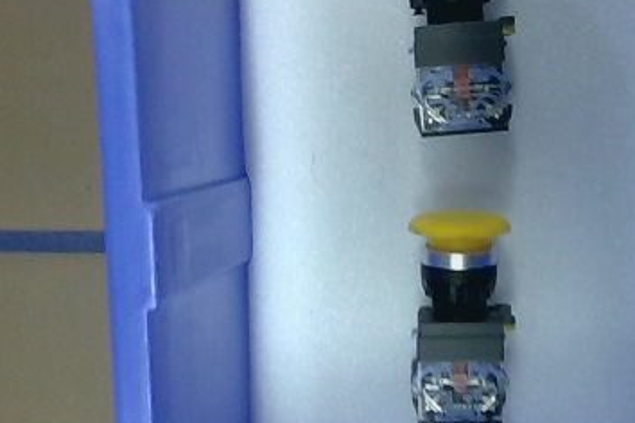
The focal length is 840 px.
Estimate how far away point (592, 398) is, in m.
0.340
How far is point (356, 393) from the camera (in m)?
0.339
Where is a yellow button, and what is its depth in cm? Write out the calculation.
Location: (463, 232)
Opposite edges: (413, 232), (508, 232)
Size in the image = 508 − 413 = 95 px
True size ≈ 3.6 cm
Depth = focal length × true size ÷ size in the image = 840 × 3.6 ÷ 95 = 31.8 cm
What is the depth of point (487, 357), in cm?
31.2
